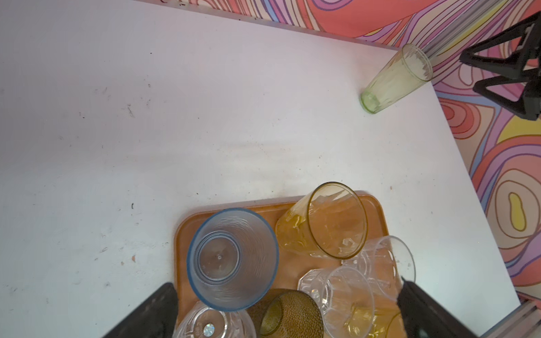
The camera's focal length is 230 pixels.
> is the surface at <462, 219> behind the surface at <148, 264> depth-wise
yep
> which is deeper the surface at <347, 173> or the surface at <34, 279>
surface at <347, 173>
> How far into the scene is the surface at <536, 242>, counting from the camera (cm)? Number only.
52.5
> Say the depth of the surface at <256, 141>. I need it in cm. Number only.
41.7
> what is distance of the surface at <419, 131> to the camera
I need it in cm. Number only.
58.7
